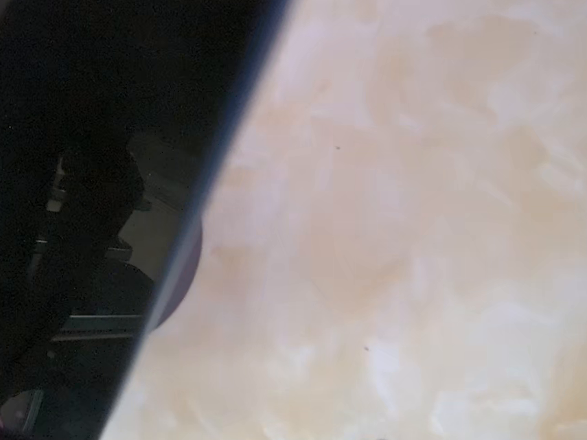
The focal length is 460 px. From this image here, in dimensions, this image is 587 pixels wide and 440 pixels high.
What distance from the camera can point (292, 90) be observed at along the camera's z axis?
0.493ft

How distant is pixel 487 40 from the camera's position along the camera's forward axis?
169 mm

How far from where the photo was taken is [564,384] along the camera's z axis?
0.174 metres

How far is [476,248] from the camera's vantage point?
166mm

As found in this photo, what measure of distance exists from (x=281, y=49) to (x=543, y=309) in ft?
0.361

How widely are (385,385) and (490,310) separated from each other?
1.54 inches

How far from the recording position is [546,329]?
17.2cm

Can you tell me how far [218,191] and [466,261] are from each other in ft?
0.260

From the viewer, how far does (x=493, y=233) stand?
168 mm

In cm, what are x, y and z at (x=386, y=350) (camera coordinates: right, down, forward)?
(2.6, 3.7, 15.7)

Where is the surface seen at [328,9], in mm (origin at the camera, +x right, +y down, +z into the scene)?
(9, -62, 154)

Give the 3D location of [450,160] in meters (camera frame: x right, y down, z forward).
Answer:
(0.045, -0.018, 0.165)

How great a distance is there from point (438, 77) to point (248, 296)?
0.088 meters

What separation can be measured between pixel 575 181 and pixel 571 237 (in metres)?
0.016

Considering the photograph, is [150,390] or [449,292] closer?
[150,390]

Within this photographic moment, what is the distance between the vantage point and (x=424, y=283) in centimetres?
16.1

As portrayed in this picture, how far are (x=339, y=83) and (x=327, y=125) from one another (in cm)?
1.3

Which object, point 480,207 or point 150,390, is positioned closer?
point 150,390

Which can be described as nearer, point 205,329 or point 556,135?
point 205,329

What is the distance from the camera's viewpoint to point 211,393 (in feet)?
0.463

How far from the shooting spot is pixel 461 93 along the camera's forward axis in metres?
0.166
